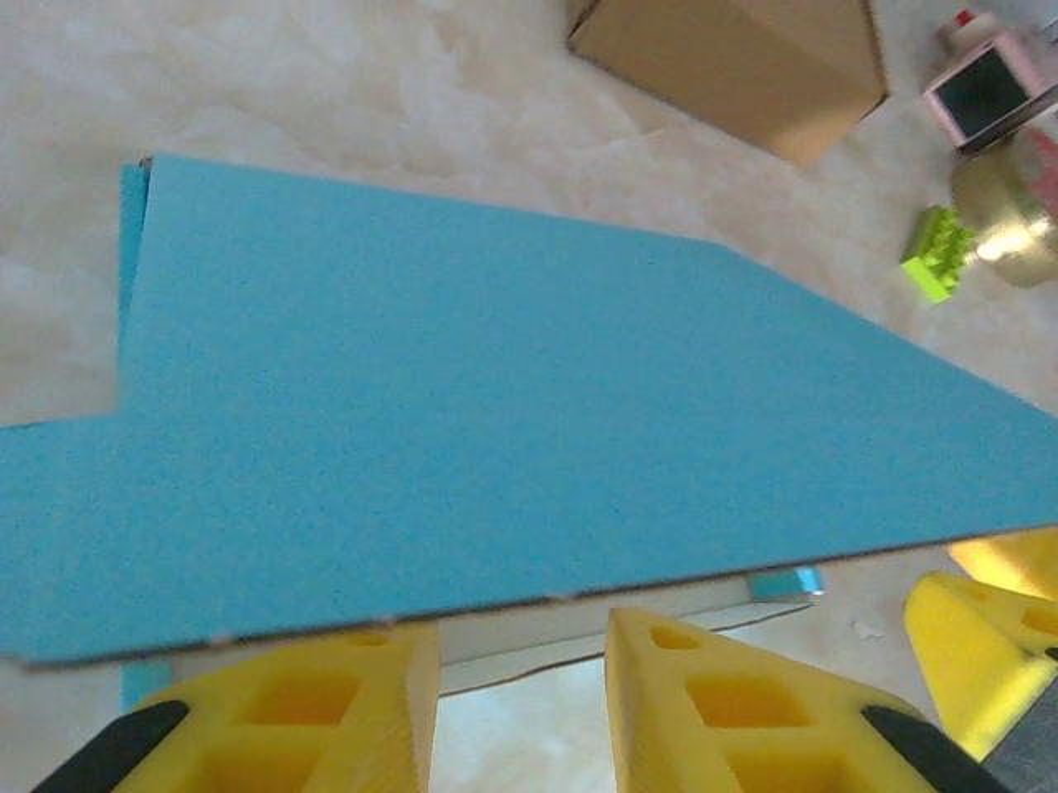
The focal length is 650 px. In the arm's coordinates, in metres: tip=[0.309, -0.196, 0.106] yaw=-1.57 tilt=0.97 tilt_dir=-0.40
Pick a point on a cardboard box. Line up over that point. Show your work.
Cardboard box: pixel (784, 73)
Going straight down, the gripper lands at: (347, 656)
Offset right in the picture ~ 0.159 m
Offset up in the picture ~ 0.251 m
Picture right, in the arm's axes = (cos(yaw), sin(yaw)) = (cos(-1.57), sin(-1.57)) = (0.001, -1.000)
Picture up, in the arm's axes = (-sin(yaw), cos(yaw)) = (1.000, 0.001)
Move = offset right * picture right + offset up * picture up = 0.159 * (0.001, -1.000) + 0.251 * (1.000, 0.001) = (0.251, -0.159) m
New position = tip + move = (0.309, -0.196) + (0.251, -0.159) = (0.560, -0.355) m
Length of the move = sqrt(0.251**2 + (-0.159)**2) = 0.297 m
Lined up to begin with (within 0.02 m)? 0.297 >= 0.02, so no
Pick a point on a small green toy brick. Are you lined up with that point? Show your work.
Small green toy brick: pixel (934, 260)
Going straight down, the gripper lands at: (347, 656)
Offset right in the picture ~ 0.294 m
Offset up in the picture ~ 0.209 m
Picture right, in the arm's axes = (cos(yaw), sin(yaw)) = (cos(-1.57), sin(-1.57)) = (0.001, -1.000)
Picture up, in the arm's axes = (-sin(yaw), cos(yaw)) = (1.000, 0.001)
Move = offset right * picture right + offset up * picture up = 0.294 * (0.001, -1.000) + 0.209 * (1.000, 0.001) = (0.209, -0.294) m
New position = tip + move = (0.309, -0.196) + (0.209, -0.294) = (0.518, -0.490) m
Length of the move = sqrt(0.209**2 + (-0.294)**2) = 0.361 m
Lined up (within 0.02 m)? 0.361 >= 0.02, so no
